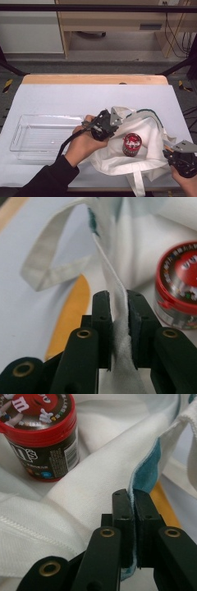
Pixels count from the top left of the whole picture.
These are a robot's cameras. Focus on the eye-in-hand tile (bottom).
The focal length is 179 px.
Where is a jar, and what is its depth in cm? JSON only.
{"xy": [36, 433], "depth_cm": 13.0}
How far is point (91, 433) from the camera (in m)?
0.21
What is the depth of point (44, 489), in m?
0.19
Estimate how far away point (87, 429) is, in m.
0.21
